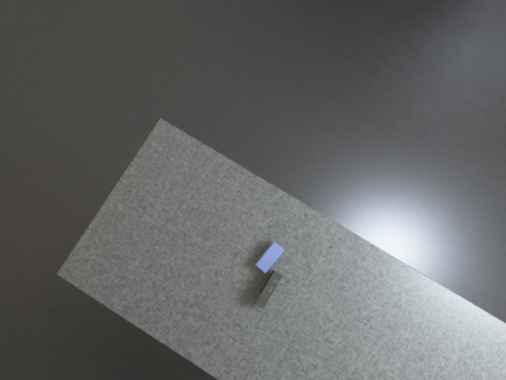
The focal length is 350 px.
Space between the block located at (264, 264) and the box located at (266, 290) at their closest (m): 0.012
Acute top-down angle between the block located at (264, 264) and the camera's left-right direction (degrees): 50
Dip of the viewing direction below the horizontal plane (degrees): 82
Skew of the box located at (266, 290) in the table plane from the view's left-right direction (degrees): 59
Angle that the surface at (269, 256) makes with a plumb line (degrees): 89
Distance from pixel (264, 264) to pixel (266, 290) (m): 0.067
